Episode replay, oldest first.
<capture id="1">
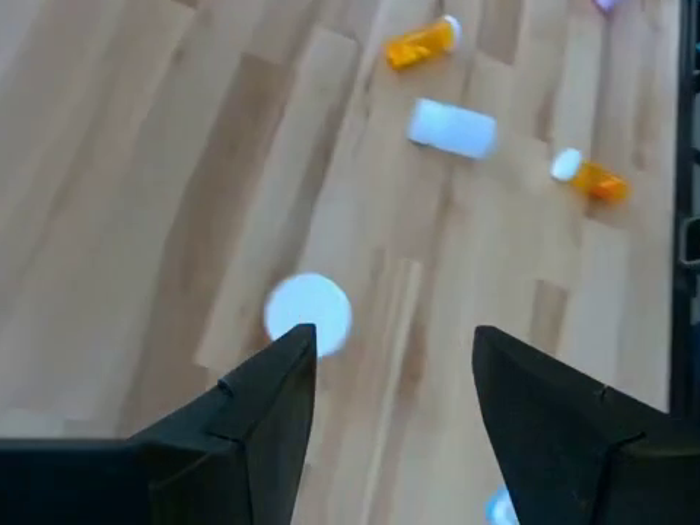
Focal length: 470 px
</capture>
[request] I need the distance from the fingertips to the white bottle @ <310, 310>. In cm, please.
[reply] approximately 14.8 centimeters
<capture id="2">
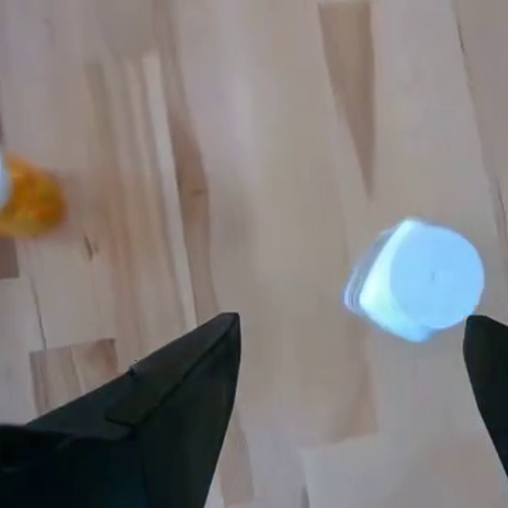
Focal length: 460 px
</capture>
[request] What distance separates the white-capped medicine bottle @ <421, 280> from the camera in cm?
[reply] approximately 17.1 centimeters
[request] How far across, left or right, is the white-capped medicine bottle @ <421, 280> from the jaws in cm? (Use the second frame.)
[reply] 2.7 centimeters right
